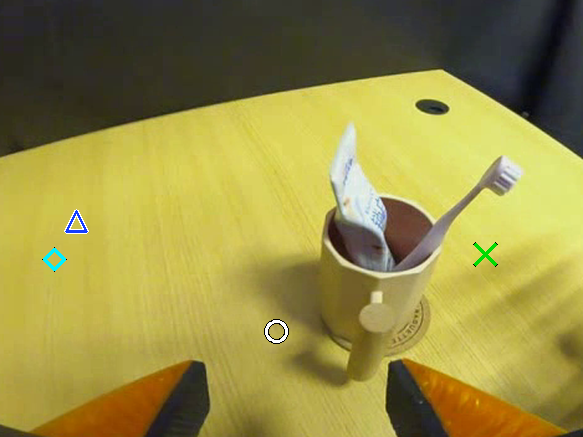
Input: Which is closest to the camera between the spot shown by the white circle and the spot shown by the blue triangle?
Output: The spot shown by the white circle.
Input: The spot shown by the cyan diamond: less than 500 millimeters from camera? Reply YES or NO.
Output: YES.
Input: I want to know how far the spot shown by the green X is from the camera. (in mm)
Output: Roughly 351 millimeters.
